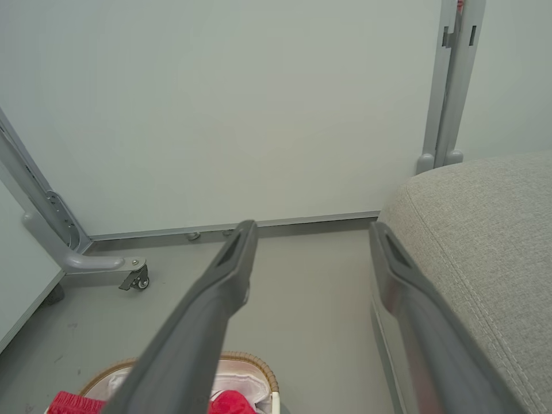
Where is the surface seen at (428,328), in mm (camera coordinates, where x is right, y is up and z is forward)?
(36, -29, 63)

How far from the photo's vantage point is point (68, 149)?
703 mm

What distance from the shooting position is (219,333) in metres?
0.077

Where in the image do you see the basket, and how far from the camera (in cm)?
(257,368), 39.5 cm

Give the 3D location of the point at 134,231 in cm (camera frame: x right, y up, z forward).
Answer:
(-40.4, -7.1, 84.5)

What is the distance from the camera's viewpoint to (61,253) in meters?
0.723

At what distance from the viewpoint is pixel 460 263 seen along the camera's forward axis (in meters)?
0.259

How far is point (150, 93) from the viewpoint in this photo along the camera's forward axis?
0.615m

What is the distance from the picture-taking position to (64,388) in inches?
22.72

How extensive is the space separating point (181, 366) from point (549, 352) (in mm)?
249

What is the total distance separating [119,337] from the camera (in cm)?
65.3

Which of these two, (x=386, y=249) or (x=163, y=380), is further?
(x=386, y=249)

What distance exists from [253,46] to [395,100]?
0.314 meters

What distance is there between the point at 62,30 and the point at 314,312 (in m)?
0.756

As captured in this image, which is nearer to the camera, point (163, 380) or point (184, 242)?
point (163, 380)

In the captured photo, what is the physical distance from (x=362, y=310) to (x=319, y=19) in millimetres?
590

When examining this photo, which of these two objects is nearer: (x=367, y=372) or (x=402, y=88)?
(x=367, y=372)

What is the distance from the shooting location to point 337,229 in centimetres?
82.3
